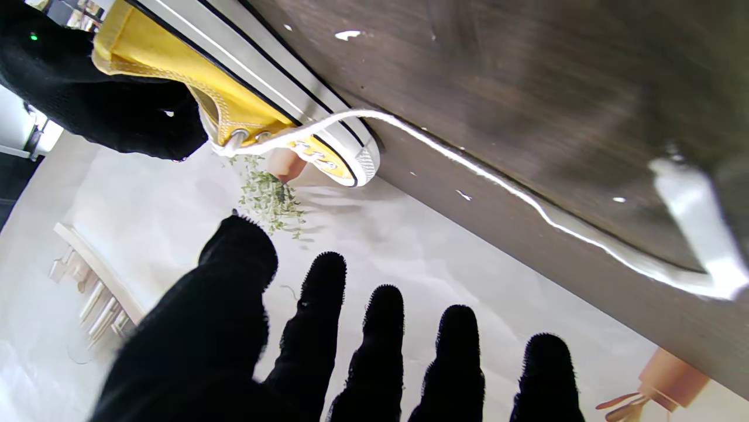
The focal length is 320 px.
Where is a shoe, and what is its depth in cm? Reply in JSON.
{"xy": [201, 43], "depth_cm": 15.5}
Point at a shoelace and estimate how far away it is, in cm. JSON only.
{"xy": [687, 186], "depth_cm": 8.6}
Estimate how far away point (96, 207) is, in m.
0.810
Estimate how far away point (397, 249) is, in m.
0.561
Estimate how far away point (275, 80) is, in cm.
18.7
